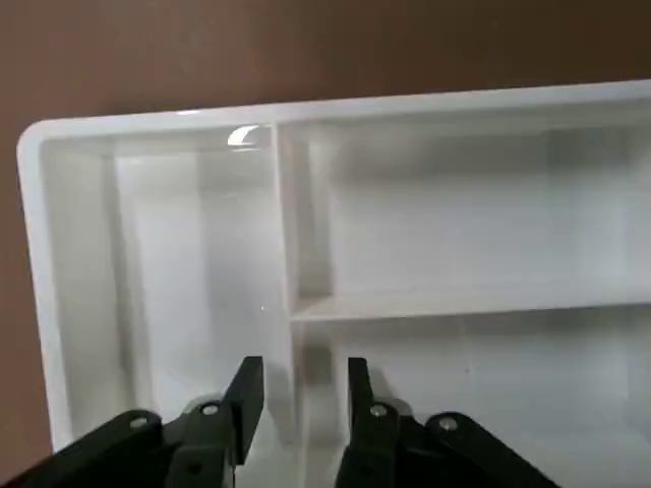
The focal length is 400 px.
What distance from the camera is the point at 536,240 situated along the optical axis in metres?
0.162

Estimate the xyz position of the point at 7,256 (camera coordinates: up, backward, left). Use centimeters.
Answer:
(-0.3, -17.0, 13.9)

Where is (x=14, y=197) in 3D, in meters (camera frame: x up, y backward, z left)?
(0.022, -0.168, 0.134)

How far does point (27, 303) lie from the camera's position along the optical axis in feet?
0.561

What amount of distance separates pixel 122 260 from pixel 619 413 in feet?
0.723

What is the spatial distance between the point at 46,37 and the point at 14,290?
10.8 cm

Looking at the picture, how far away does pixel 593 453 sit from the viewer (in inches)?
6.62

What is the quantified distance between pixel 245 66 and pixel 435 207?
0.097m

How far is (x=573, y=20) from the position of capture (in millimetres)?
156

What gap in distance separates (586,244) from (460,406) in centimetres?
8.6

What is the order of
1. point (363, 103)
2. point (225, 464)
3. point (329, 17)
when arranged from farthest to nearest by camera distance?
point (329, 17)
point (363, 103)
point (225, 464)

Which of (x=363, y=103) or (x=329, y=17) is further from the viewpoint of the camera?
(x=329, y=17)

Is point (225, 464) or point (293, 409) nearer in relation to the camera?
point (225, 464)

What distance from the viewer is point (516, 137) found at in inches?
6.27

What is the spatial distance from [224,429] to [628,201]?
0.172 m

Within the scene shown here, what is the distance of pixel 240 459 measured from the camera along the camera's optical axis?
11.8 cm

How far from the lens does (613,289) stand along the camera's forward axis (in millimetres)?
160

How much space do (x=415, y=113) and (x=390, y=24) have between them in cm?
4.9

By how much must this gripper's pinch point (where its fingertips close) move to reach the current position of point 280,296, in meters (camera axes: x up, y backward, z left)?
(0.031, -0.010, 0.011)

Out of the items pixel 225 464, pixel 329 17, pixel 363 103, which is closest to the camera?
pixel 225 464

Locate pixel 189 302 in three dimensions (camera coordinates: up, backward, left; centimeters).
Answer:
(-2.3, -16.8, 5.9)

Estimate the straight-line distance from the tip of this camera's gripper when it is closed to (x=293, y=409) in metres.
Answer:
0.023

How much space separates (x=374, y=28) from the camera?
0.520 feet

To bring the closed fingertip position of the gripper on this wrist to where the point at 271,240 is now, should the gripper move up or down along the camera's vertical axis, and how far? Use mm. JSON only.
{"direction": "up", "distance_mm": 54}

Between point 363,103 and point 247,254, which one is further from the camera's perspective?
point 247,254

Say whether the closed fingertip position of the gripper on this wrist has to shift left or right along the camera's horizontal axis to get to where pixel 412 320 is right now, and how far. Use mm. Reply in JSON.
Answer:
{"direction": "right", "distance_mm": 44}

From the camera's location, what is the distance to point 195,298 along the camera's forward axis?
0.550 ft
